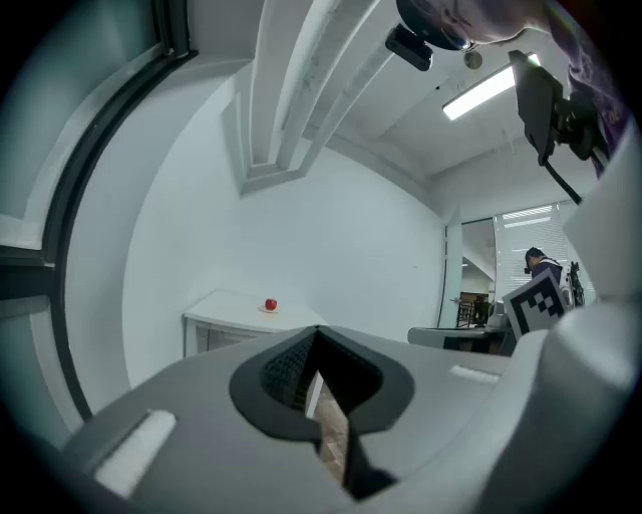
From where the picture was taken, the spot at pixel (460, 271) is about 2.1 metres away.
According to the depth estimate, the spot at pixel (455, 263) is 2.2 metres from the camera.
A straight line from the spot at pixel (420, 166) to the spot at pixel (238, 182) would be 3.5 metres long.
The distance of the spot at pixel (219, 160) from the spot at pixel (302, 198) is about 0.9 metres.
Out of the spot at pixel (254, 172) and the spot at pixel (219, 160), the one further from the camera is the spot at pixel (254, 172).
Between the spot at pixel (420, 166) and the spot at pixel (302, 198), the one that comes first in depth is the spot at pixel (302, 198).
